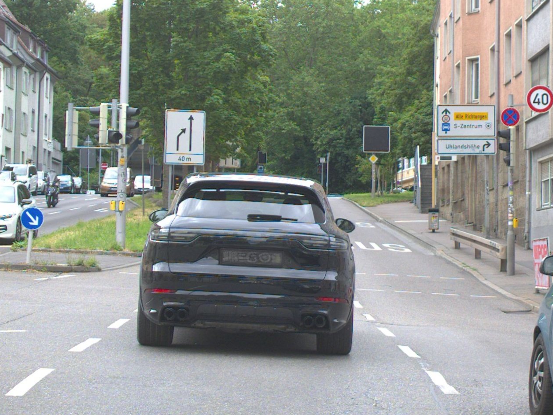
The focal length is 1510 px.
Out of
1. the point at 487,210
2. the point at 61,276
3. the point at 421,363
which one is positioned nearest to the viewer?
the point at 421,363

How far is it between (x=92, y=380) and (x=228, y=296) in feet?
6.67

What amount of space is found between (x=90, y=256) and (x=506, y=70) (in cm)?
2430

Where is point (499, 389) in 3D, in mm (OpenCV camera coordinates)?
(1797, 1456, 12161)

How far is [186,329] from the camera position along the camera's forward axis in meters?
12.9

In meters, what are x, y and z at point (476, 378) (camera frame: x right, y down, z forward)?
(1.67, 1.42, 12.65)

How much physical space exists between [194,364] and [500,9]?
127 feet

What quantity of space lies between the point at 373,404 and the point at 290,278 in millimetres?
2206

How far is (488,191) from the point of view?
173ft

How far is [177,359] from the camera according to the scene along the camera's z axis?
12.8m

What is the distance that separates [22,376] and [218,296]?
87.4 inches

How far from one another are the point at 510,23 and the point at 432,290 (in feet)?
67.0

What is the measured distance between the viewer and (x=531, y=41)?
142 feet

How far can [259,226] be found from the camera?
12864mm

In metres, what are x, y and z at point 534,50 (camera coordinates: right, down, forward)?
(7.42, -4.48, 43.28)

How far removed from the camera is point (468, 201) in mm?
57459

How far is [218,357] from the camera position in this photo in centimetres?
1314

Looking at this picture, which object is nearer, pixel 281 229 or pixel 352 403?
pixel 352 403

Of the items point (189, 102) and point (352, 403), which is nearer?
point (352, 403)

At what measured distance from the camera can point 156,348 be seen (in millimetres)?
13471

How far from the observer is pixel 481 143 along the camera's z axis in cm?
4572

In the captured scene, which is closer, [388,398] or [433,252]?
[388,398]

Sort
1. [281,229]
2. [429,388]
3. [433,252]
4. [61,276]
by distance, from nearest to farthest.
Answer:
[429,388] → [281,229] → [61,276] → [433,252]
